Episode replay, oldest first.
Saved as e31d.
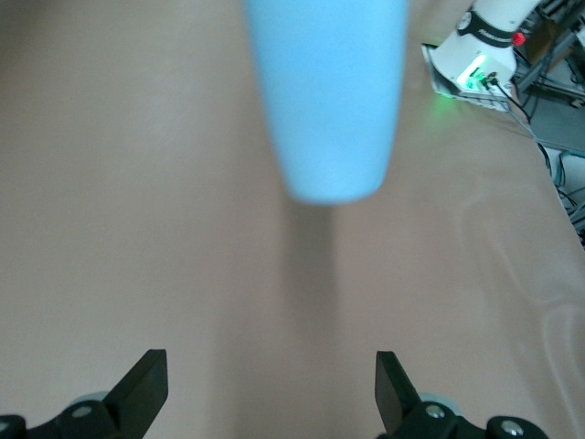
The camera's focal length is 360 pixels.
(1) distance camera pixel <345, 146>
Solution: 23.2 cm
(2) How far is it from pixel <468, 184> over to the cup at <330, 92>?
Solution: 58.7 cm
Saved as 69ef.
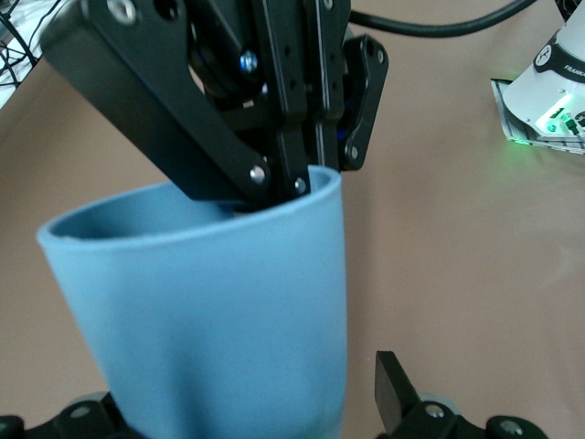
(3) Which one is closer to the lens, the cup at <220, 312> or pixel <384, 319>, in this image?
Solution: the cup at <220, 312>
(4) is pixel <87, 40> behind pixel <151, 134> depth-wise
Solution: no
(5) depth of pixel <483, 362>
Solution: 47.0 cm
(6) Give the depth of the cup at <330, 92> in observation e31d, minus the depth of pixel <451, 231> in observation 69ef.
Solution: -35.9 cm
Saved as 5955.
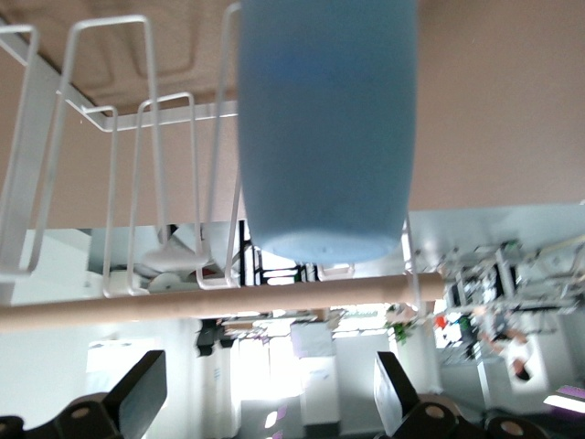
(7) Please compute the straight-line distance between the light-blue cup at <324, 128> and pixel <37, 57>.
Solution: 21.7 cm
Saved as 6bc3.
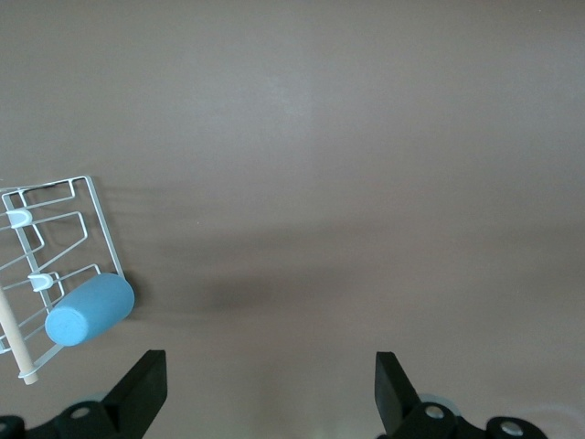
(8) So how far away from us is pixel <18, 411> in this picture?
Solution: 62.4 cm
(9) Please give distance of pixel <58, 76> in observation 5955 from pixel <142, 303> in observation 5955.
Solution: 18.3 cm
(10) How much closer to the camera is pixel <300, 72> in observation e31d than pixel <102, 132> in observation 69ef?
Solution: 38.1 cm
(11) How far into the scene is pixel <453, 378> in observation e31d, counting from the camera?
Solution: 49.7 cm
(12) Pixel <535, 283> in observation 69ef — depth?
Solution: 53.9 cm
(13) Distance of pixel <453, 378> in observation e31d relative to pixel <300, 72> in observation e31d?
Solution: 47.7 cm
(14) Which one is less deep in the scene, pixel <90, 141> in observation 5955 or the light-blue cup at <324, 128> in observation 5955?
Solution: the light-blue cup at <324, 128> in observation 5955
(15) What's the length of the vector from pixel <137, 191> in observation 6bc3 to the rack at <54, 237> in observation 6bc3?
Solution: 15.8 cm
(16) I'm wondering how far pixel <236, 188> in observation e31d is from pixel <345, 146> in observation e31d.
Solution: 33.9 cm
